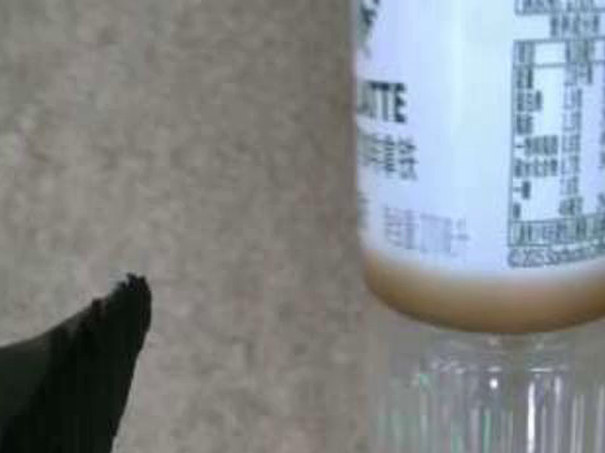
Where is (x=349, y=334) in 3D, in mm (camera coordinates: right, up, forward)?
(12, -20, 154)

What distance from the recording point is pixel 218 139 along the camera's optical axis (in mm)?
155

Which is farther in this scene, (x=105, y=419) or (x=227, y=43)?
(x=227, y=43)

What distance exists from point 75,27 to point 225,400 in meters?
0.079

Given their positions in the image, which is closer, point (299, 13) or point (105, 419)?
point (105, 419)

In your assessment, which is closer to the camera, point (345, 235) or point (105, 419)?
point (105, 419)

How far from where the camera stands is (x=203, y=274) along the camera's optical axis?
16.4cm

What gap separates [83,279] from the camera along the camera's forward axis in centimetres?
17.5

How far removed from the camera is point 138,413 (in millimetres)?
178

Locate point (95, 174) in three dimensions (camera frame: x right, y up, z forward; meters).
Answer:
(-0.052, 0.010, 0.167)

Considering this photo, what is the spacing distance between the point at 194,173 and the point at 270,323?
3.4 centimetres

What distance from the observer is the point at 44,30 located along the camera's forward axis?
0.537ft

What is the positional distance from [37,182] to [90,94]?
0.083 feet

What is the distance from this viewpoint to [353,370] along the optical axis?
0.511ft

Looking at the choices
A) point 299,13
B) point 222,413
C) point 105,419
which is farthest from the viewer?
point 222,413

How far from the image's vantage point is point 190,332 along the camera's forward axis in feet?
0.551

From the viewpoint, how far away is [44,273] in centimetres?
17.8

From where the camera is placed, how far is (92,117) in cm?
16.5

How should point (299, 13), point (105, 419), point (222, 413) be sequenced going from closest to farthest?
point (105, 419), point (299, 13), point (222, 413)

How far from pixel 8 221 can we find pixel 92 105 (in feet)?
0.124

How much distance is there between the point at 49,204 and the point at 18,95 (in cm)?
2.2

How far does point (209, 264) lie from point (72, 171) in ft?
0.132

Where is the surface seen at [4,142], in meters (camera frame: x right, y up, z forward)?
(-0.077, 0.016, 0.174)
